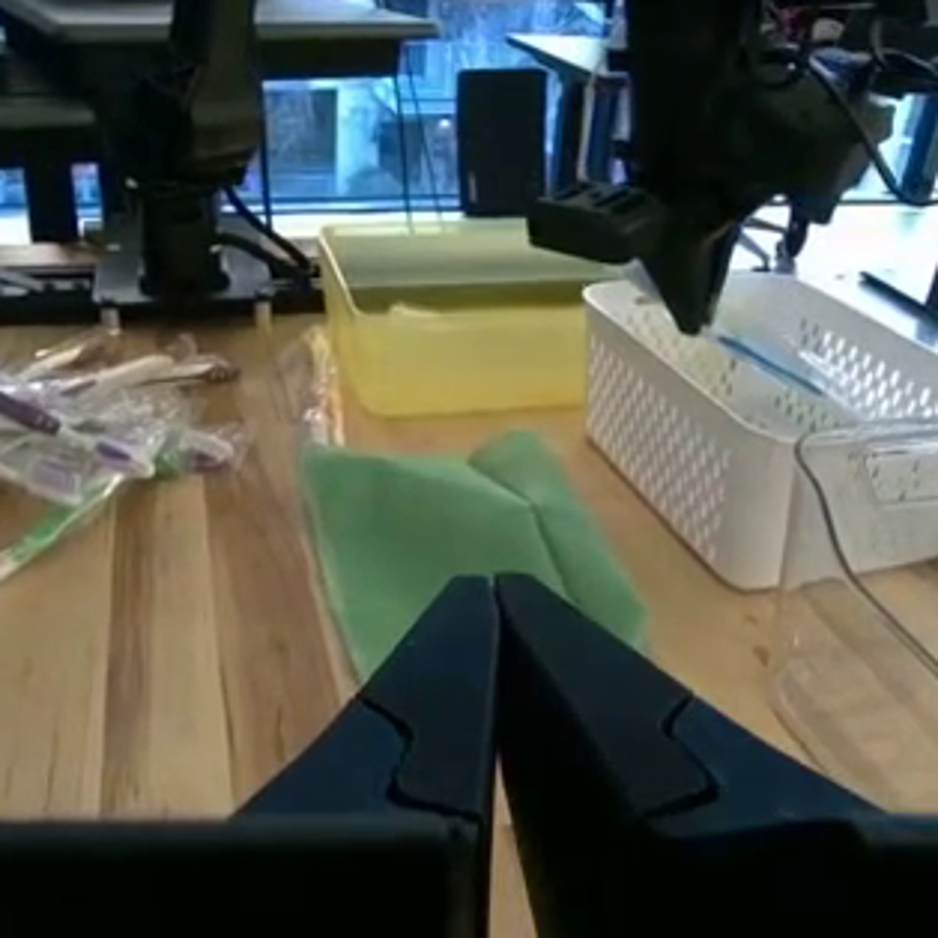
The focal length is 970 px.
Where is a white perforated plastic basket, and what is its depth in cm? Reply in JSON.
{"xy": [697, 422], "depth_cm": 43.8}
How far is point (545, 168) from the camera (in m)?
3.261
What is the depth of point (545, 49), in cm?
263.6
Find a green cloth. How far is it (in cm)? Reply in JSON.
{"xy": [425, 518], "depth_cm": 45.0}
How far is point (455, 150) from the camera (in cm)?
323.4
